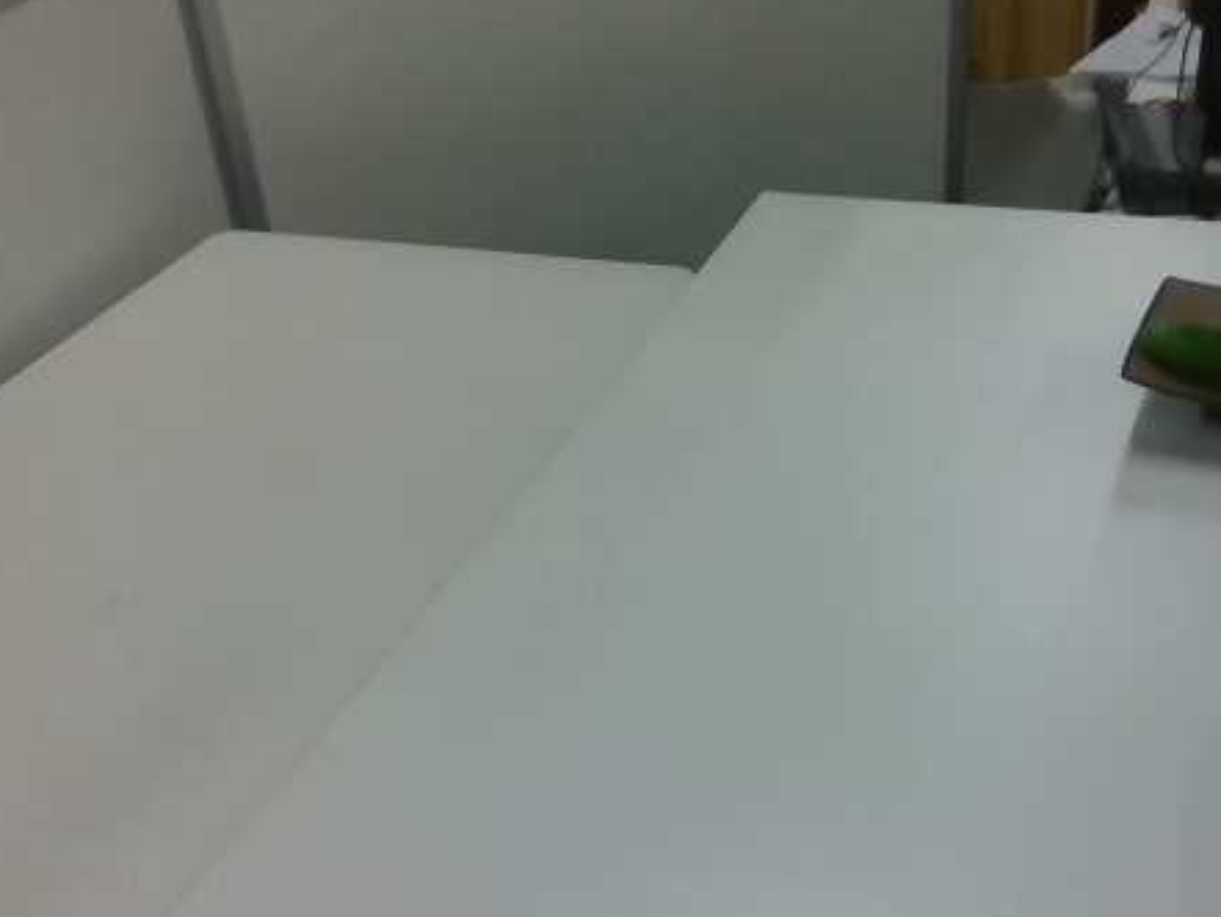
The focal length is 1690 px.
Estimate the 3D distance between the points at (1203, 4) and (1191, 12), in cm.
1.3
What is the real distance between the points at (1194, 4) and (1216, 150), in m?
0.10
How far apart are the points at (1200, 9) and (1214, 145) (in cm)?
9.2
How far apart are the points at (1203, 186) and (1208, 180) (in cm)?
1.1
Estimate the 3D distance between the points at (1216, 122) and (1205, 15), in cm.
13.0
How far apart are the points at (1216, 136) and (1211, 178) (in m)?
0.04
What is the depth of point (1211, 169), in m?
1.20
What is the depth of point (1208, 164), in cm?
119.4
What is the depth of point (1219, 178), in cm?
119.8
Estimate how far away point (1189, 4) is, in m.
1.17
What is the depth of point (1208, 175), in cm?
119.9
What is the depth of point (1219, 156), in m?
1.19
